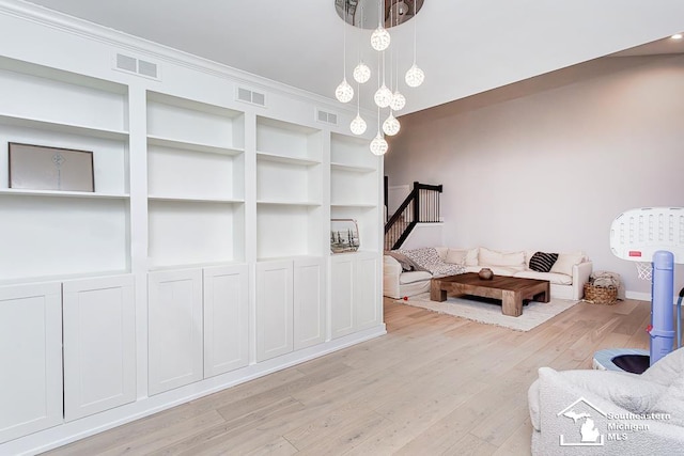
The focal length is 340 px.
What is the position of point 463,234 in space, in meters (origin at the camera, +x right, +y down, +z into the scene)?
(2.77, 0.15, 7.77)

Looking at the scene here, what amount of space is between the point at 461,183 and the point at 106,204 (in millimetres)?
7000

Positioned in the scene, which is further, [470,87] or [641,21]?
[470,87]

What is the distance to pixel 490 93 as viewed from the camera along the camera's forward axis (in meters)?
6.95

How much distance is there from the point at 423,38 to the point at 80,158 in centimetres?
255

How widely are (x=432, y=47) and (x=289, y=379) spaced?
2.89m

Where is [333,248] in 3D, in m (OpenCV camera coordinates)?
(-0.09, 0.22, 3.77)

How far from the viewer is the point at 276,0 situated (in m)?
1.98

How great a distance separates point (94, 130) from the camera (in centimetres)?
231

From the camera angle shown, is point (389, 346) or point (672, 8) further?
point (389, 346)

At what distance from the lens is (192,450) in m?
2.02

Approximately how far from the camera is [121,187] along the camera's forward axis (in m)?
2.59

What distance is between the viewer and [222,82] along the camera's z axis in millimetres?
2820

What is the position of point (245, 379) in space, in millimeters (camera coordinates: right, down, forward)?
(-820, 1287, 2891)

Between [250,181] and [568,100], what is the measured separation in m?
6.26

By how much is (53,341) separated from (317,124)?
2.69m

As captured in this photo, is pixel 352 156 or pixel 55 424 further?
pixel 352 156

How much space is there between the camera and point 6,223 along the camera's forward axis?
2160mm

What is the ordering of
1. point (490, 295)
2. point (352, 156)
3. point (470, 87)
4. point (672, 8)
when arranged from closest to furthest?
point (672, 8)
point (470, 87)
point (352, 156)
point (490, 295)

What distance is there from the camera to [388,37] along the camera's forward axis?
179cm

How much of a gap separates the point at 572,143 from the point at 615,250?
16.6ft

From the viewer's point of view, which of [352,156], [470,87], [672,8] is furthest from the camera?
[352,156]

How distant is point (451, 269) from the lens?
670 centimetres
